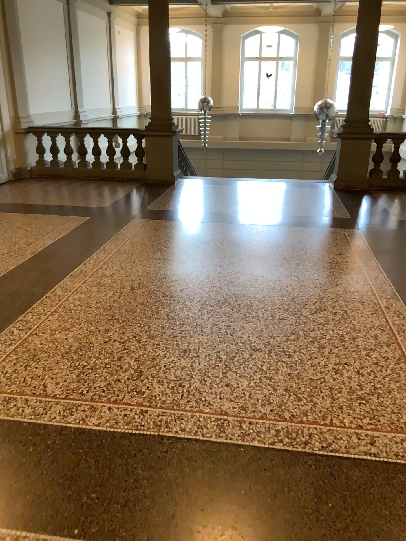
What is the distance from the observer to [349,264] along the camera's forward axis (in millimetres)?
4199

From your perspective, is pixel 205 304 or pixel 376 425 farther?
pixel 205 304

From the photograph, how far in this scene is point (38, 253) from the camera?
440 cm

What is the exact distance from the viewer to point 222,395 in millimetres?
2350

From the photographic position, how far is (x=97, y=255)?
4.32m

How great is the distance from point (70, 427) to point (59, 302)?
56.6 inches

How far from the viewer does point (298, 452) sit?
198cm

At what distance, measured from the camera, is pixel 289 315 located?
3227mm

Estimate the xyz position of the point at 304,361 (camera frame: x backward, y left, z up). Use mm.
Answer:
(-2652, -603, -571)

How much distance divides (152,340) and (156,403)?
2.11ft

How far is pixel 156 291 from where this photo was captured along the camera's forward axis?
3.58m

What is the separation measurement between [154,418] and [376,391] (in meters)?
1.17

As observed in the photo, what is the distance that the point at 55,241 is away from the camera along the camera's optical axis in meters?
4.72

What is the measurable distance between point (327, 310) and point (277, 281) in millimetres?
631

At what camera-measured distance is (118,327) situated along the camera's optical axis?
3.02 meters

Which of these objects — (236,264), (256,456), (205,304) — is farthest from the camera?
(236,264)

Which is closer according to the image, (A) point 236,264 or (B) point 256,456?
(B) point 256,456

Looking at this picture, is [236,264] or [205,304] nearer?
[205,304]

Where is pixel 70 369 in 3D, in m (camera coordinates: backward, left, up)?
(-2.55, 0.75, -0.60)

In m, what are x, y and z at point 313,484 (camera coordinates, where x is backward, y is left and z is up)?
(-1.82, -0.45, -0.89)

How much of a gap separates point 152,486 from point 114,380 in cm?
76

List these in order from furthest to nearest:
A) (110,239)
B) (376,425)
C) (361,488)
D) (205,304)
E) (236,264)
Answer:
1. (110,239)
2. (236,264)
3. (205,304)
4. (376,425)
5. (361,488)

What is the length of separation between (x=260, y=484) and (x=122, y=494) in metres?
0.55
